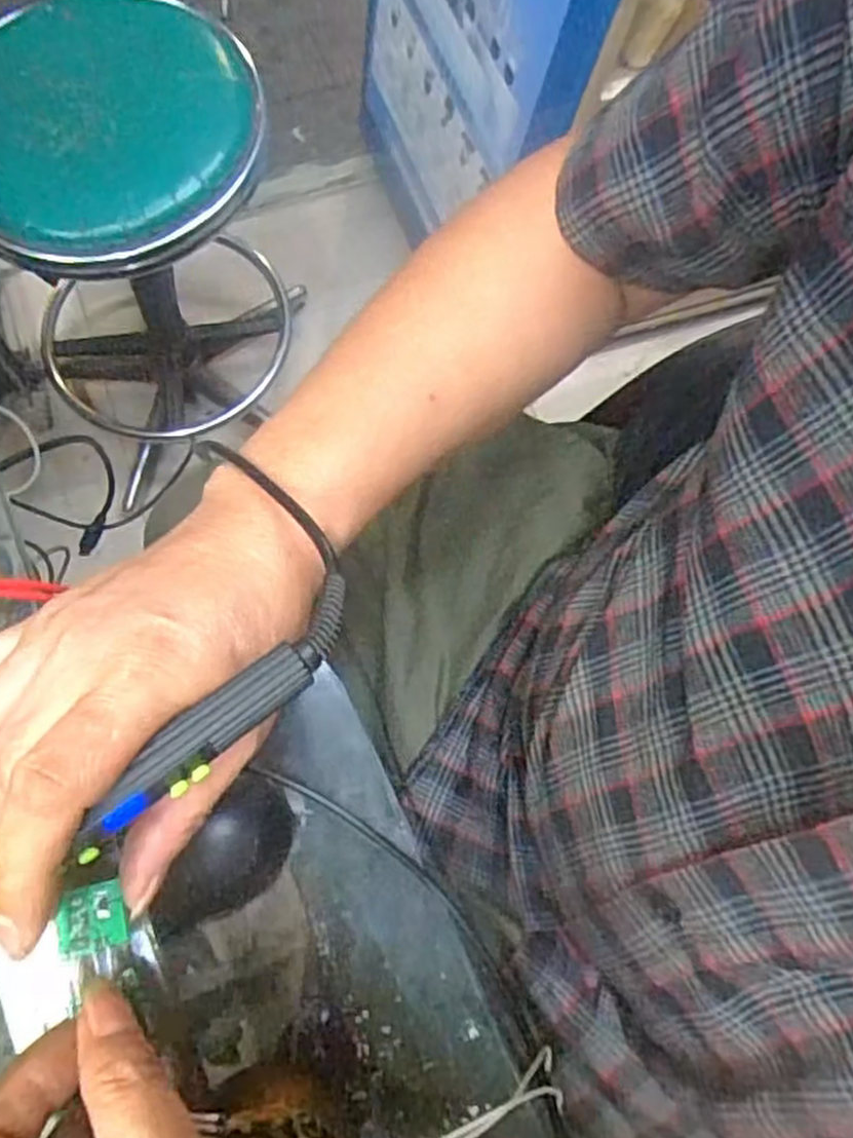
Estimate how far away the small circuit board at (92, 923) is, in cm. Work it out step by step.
Opposite edges: (55, 925), (126, 911)
Actual span ≈ 2.4 cm
Span in the image = √((126 - 55)² + (925 - 911)²) = 72 px
Focal length ≈ 800 px
Distance from the camera = focal length · actual span / span in the image = 800 · 2.4 / 72 = 26.7 cm
